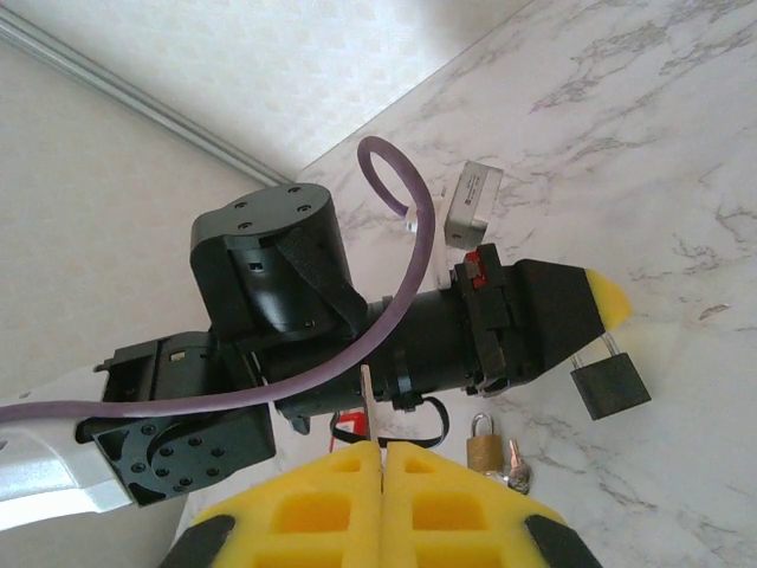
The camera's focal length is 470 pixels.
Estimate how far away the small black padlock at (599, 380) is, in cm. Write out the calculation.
Real size ≈ 3.3 cm
Endpoints: (578, 391), (633, 364)
Size in the image = √((633 − 578)² + (391 − 364)²) = 61 px
Depth = focal length × real size / size in the image = 470 × 3.3 / 61 = 25.4 cm
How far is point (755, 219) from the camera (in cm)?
24.8
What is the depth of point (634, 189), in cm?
31.3
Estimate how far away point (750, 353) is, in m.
0.23
